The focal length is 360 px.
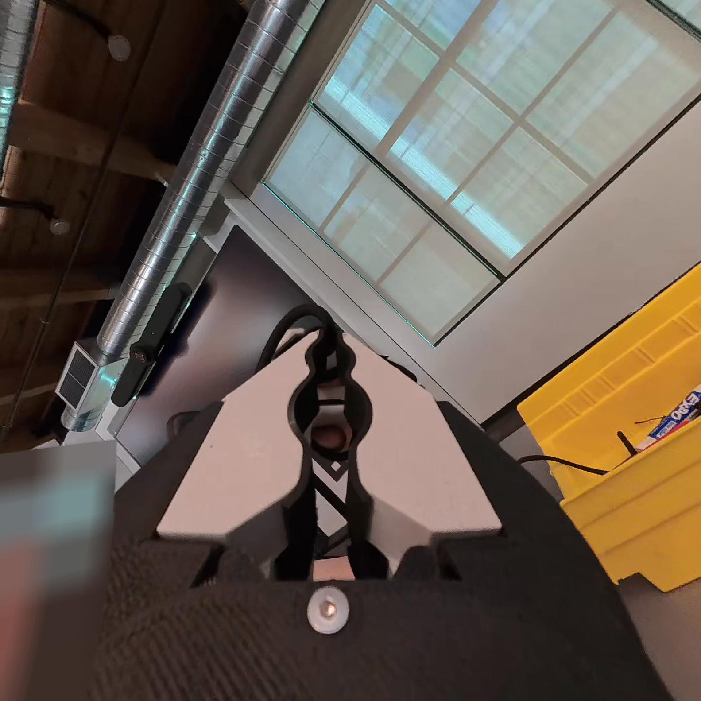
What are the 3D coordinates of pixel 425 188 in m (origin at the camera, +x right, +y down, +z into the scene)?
(0.552, -1.213, 2.752)

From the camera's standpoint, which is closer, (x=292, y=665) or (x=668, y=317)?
(x=292, y=665)

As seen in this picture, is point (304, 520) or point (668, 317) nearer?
point (304, 520)

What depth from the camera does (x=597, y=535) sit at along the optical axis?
10.33 inches

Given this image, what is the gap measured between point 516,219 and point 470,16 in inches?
52.20

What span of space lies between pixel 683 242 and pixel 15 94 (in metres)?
3.458

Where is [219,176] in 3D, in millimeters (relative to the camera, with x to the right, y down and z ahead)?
(-926, -1213, 2494)

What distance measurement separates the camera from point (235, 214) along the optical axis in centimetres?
296.3

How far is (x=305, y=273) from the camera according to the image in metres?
2.881

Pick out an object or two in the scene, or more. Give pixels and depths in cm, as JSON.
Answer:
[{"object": "yellow bin", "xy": [645, 465], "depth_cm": 24.2}]

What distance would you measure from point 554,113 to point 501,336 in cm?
146.3

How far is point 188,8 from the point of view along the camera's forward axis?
90.11 inches

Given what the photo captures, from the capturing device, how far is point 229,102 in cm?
222.4

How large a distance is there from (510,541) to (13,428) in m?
5.394

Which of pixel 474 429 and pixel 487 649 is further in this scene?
pixel 474 429

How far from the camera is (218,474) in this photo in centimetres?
7.3

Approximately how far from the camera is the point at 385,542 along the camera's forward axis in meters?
0.070

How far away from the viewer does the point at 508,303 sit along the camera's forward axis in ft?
8.741
